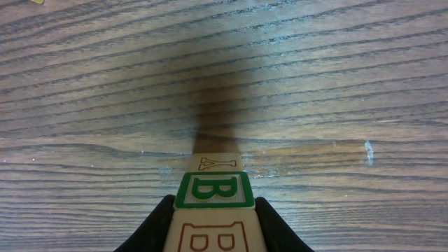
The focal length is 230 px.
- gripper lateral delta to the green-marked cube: 0.1 cm to the left
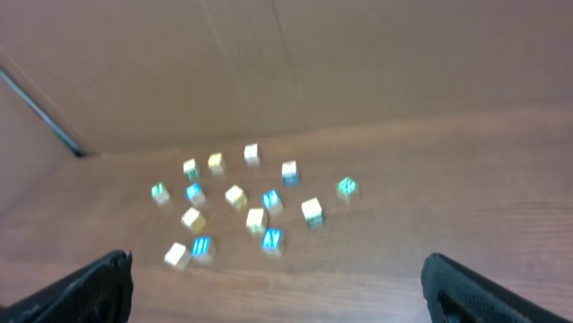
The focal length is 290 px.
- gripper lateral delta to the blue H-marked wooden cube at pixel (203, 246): 14.2 cm to the left
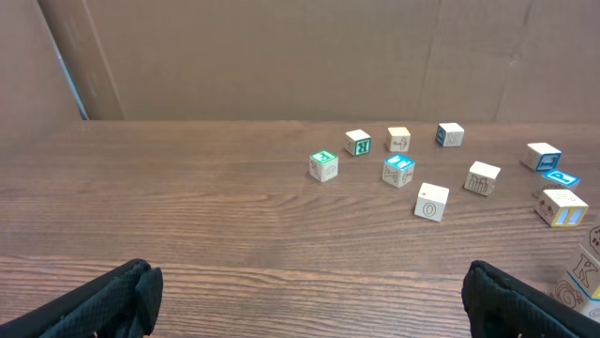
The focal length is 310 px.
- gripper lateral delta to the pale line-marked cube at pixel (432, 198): 14.8 cm to the right
